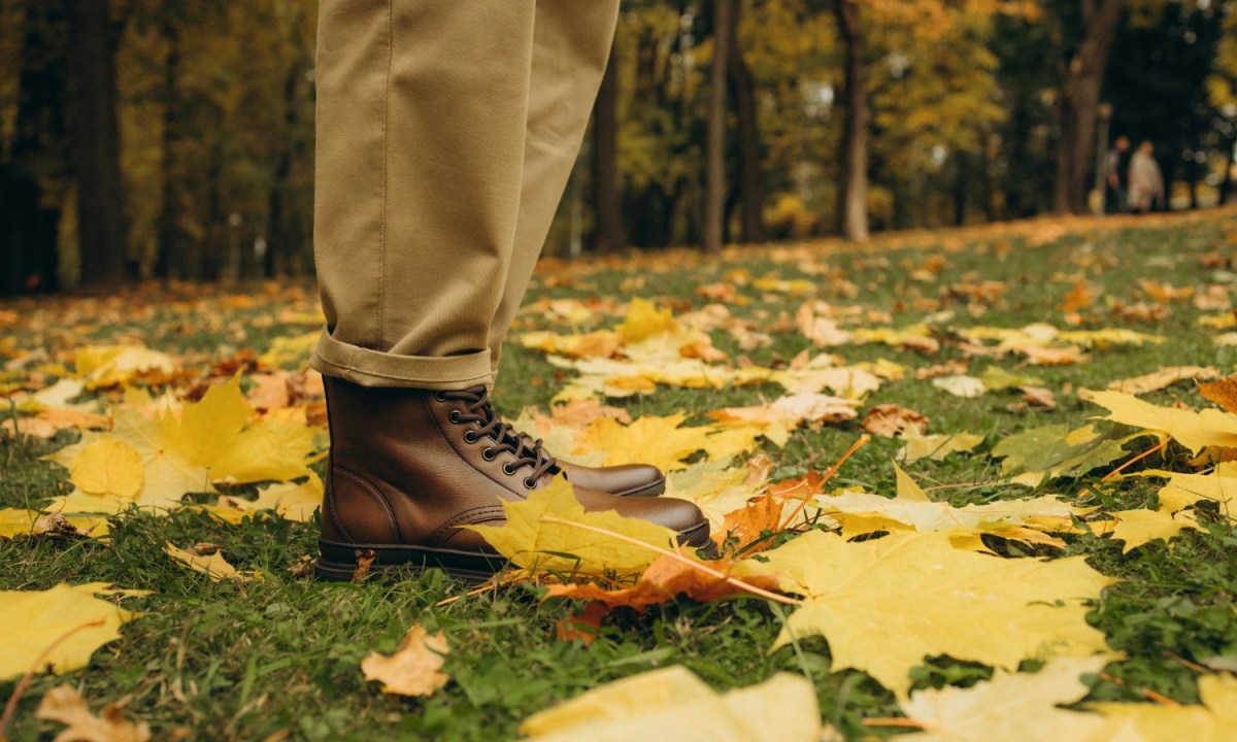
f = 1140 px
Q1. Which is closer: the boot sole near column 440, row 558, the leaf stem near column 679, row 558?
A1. The leaf stem

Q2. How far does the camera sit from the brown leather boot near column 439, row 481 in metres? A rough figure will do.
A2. 0.85 m

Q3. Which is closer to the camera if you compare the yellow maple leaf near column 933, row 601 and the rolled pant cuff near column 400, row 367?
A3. The yellow maple leaf

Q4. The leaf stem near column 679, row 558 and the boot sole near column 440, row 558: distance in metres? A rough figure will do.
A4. 0.22 m

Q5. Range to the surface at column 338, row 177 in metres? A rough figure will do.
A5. 0.83 m

